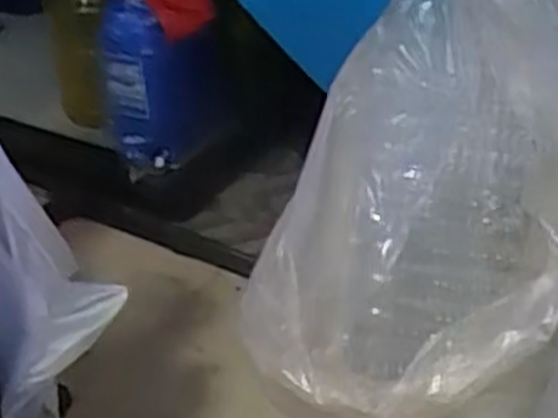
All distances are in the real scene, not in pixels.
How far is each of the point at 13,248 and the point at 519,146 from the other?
2.526 ft

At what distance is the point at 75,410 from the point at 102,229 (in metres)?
0.634

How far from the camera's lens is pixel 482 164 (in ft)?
3.761

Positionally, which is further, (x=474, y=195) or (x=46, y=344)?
(x=46, y=344)

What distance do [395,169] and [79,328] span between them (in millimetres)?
620

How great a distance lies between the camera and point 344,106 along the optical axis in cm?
115.2

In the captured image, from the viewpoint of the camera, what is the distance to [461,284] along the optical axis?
1060 millimetres

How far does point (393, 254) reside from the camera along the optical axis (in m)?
1.001

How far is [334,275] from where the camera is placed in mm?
1049

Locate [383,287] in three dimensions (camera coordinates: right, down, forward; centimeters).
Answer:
(12.0, 9.0, 104.5)

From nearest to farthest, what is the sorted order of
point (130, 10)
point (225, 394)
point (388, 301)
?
1. point (388, 301)
2. point (225, 394)
3. point (130, 10)

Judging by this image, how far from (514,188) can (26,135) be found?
1958 mm

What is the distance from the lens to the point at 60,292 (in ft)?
4.668

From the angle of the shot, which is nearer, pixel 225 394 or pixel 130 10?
pixel 225 394

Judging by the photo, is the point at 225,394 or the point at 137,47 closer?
the point at 225,394

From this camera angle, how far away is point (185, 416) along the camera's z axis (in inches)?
75.07

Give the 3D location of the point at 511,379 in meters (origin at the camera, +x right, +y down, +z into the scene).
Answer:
(0.200, 0.148, 0.793)

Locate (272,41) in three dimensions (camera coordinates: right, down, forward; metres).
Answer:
(-0.014, -0.376, 2.036)

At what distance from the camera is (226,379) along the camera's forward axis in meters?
1.952

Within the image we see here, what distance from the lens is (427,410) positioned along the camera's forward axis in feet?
2.462

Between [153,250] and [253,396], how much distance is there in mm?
643

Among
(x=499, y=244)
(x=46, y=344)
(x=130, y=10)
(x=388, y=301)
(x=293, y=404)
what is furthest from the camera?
(x=130, y=10)

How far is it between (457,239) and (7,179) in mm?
708
